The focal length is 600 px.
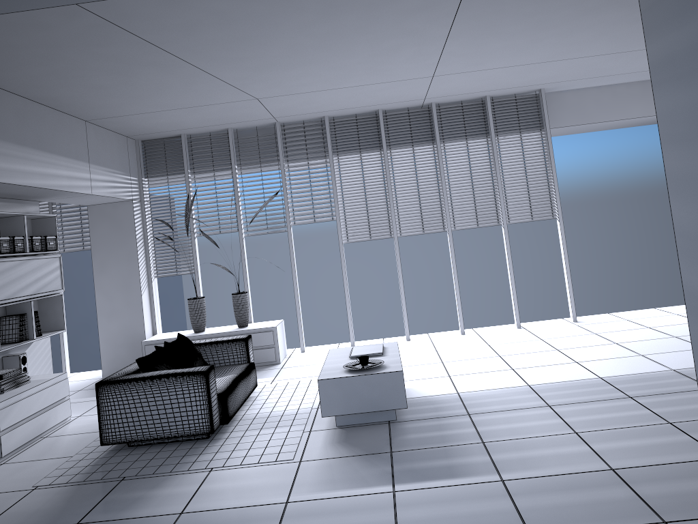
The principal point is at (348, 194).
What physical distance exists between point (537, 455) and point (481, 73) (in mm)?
4258

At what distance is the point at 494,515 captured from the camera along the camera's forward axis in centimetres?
294

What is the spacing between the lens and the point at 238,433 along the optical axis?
4.71 m

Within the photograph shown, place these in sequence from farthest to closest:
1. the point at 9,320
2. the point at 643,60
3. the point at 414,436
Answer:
the point at 643,60 > the point at 9,320 > the point at 414,436

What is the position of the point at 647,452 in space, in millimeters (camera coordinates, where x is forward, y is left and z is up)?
(3475, -1729, -1485)

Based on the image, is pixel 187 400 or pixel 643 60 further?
pixel 643 60

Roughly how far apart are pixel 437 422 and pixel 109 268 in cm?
505

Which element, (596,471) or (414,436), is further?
(414,436)

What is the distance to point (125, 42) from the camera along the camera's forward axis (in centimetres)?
447

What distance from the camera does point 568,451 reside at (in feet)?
11.9

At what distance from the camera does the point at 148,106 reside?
6.43 m

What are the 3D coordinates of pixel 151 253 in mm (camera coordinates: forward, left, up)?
(8086, 2656, -785)

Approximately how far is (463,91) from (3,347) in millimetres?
5674

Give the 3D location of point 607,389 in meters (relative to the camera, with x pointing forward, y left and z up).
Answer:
(4.74, -2.04, -1.53)

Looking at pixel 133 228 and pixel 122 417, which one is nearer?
pixel 122 417

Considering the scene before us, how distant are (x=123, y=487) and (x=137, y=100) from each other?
3698 millimetres

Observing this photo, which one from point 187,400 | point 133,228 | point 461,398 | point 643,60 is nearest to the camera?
point 187,400

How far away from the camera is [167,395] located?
458 cm

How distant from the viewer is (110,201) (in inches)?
301

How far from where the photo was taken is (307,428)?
466 cm

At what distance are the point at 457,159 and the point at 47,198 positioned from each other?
4.97m

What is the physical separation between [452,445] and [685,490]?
139 cm

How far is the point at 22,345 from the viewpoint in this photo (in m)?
6.07
